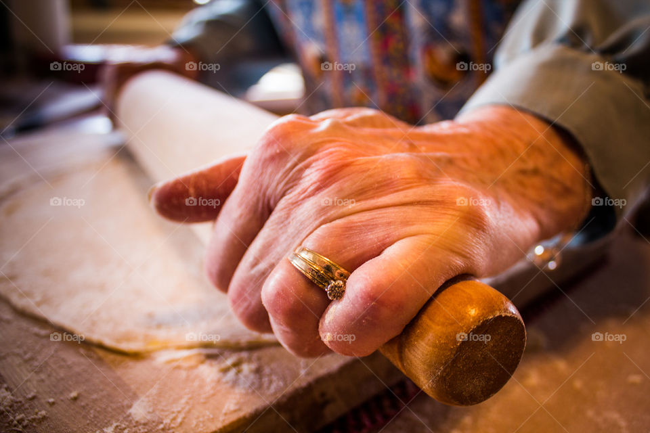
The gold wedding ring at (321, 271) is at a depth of 16.9 cm.
